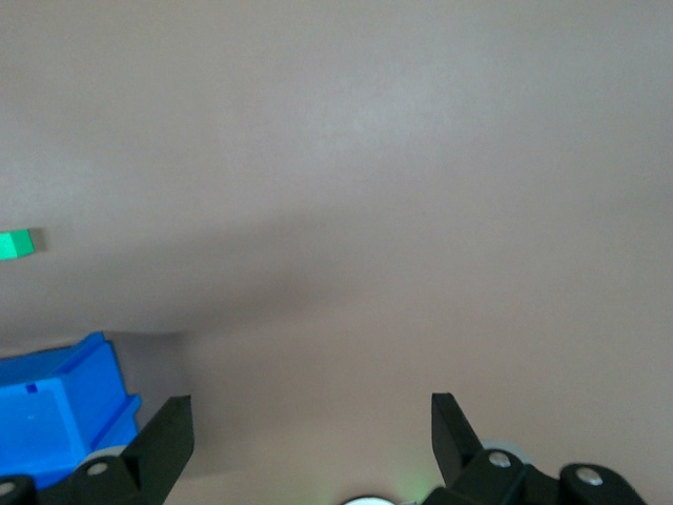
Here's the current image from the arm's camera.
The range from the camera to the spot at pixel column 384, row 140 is 575mm.
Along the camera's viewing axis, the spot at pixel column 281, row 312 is 628mm out.
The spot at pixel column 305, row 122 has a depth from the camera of 567mm.
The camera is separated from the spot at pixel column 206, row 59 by 545mm.
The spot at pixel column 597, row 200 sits 602mm from the camera.
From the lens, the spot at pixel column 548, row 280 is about 628mm away.
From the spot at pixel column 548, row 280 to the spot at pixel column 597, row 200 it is 138mm.
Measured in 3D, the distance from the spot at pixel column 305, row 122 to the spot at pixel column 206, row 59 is 155mm.
